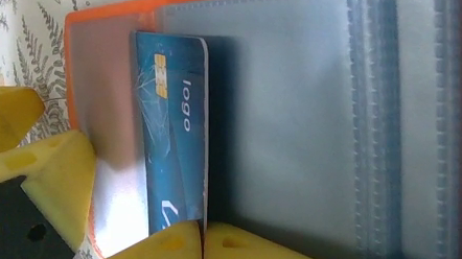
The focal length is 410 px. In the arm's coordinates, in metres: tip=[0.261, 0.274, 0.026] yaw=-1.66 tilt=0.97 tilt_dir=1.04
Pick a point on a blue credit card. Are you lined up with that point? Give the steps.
Blue credit card: at (171, 62)
Where the gripper would land if lowered vertically: (246, 227)
Gap right in the picture ≈ -0.012 m
Gap up in the picture ≈ 0.042 m
Picture right, in the arm's axes = (cos(yaw), sin(yaw)) = (cos(-1.66), sin(-1.66)) = (-0.089, -0.996)
Picture up, in the arm's axes = (-sin(yaw), cos(yaw)) = (0.996, -0.089)
Move = gap right · picture right + gap up · picture up = -0.012 · (-0.089, -0.996) + 0.042 · (0.996, -0.089) = (0.043, 0.008) m
Target = tip + move = (0.261, 0.274) + (0.043, 0.008) = (0.304, 0.282) m
Length of the move = √(0.043² + 0.008²) = 0.044 m
Lined up (within 0.02 m)? 0.044 ≥ 0.02, so no
